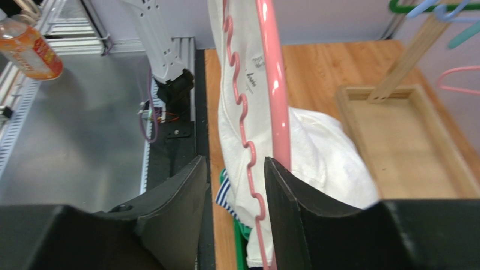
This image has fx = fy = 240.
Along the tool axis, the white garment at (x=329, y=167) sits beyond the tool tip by 5.0 inches.
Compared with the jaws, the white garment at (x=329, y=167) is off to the right.
